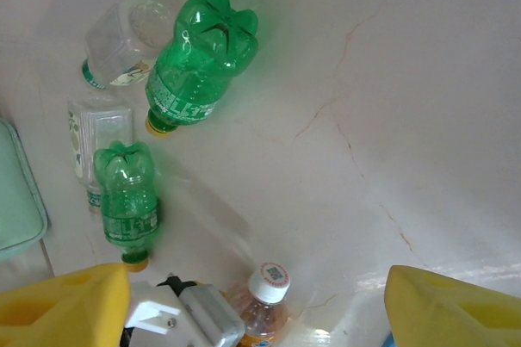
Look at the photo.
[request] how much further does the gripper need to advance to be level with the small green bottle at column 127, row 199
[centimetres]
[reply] Roughly 22.6 centimetres
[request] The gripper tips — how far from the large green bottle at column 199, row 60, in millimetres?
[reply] Roughly 183 millimetres
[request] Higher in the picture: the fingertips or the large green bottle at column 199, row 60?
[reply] The large green bottle at column 199, row 60
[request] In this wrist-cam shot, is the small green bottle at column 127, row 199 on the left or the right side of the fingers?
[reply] Left
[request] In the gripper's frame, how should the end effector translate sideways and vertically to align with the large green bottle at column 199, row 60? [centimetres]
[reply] 4.1 centimetres to the left, then 2.8 centimetres up
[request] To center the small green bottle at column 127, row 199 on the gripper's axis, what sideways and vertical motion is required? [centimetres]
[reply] 13.4 centimetres to the left, then 12.2 centimetres down
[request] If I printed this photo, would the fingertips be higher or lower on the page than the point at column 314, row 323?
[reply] Higher
